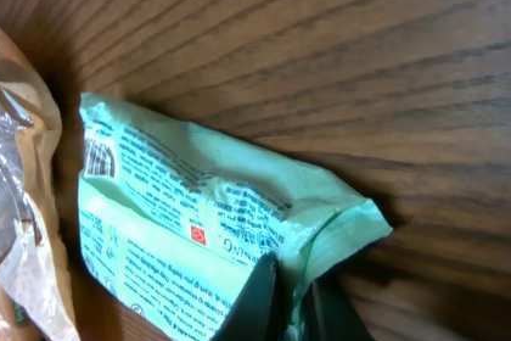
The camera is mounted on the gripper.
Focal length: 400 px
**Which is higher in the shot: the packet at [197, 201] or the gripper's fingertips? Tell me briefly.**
In the shot, the packet at [197, 201] appears higher than the gripper's fingertips.

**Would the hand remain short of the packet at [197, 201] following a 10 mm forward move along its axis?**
Yep.

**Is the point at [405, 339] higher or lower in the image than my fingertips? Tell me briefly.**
In the image, the point at [405, 339] appears lower than the fingertips.

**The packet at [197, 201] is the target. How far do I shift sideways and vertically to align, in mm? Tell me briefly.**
Roughly 27 mm left and 6 mm up.

